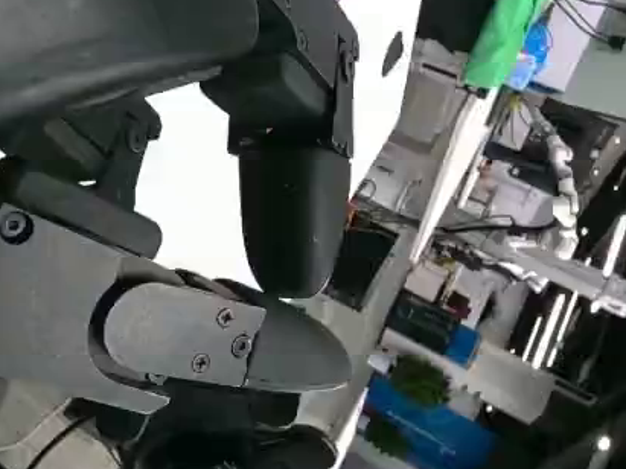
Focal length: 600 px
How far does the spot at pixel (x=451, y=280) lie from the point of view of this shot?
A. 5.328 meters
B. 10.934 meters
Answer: A.
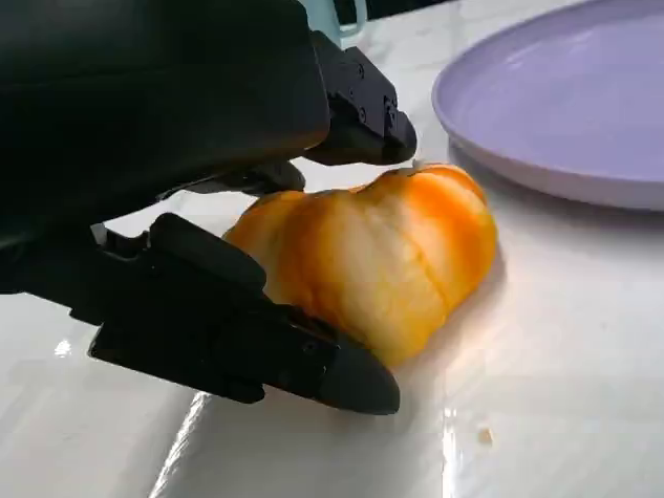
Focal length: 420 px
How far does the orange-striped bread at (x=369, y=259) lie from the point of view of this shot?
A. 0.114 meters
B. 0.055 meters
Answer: A.
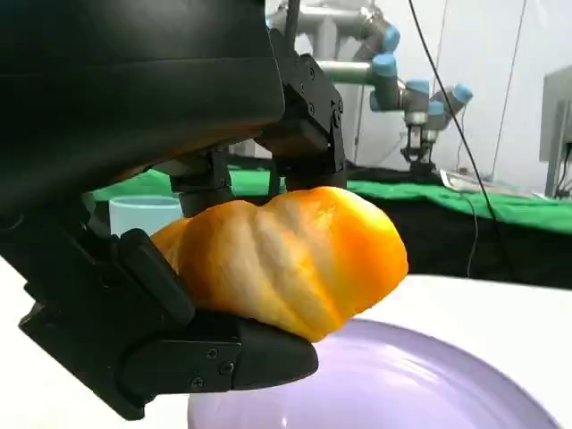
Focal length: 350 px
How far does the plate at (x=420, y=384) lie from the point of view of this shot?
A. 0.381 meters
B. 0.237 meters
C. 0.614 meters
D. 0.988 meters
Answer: B.
